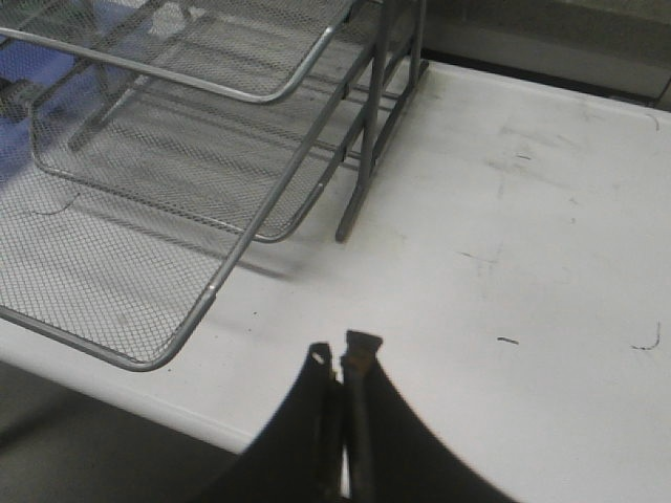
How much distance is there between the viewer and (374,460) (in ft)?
0.227

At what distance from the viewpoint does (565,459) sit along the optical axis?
331 millimetres

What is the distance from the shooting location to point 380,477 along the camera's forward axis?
6.5cm

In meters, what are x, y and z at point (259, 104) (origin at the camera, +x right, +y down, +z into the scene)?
(-0.043, -0.080, 0.305)

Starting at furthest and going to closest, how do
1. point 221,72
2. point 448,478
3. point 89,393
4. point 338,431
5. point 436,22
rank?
point 436,22, point 89,393, point 221,72, point 338,431, point 448,478

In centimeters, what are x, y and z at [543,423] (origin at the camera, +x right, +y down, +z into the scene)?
(14.0, 12.2, 34.5)

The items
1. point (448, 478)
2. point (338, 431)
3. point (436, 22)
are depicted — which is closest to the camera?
point (448, 478)

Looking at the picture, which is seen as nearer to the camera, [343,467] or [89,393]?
[343,467]

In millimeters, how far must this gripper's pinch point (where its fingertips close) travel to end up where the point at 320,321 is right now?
276

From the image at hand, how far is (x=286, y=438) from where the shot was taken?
7.5 cm

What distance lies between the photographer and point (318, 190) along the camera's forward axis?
15.07 inches

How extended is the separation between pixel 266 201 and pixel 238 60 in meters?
0.098

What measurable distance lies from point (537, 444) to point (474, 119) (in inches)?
13.29

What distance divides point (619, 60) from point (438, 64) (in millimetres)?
188

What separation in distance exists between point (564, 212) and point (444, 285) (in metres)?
0.146

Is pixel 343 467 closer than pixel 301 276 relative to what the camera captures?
Yes

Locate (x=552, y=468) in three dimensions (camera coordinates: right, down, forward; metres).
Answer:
(0.138, 0.144, 0.327)

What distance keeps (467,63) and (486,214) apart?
0.765 ft

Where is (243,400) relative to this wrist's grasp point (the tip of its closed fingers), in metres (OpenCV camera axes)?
(-0.063, 0.077, 0.233)

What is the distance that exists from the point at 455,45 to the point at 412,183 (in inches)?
8.37

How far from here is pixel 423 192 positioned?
1.581 feet

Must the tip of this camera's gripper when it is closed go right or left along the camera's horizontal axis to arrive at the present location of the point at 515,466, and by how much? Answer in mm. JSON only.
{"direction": "right", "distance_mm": 112}

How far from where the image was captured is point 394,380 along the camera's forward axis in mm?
362

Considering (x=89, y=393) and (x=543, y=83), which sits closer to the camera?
(x=89, y=393)

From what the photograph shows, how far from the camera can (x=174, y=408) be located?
34.6 cm

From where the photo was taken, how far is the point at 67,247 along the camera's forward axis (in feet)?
1.408

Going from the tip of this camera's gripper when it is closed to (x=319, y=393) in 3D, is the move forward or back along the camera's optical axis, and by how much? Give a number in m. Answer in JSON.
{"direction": "back", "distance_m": 0.029}
